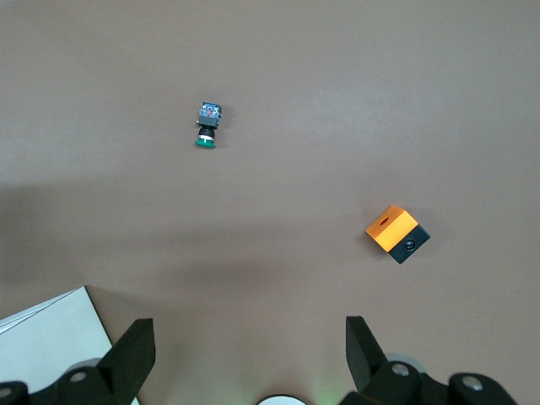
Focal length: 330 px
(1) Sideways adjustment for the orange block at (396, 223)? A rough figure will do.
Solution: 23 cm to the right.
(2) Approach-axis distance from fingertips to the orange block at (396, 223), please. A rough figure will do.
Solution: About 39 cm.
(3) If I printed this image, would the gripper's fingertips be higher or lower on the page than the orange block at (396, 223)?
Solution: Lower.
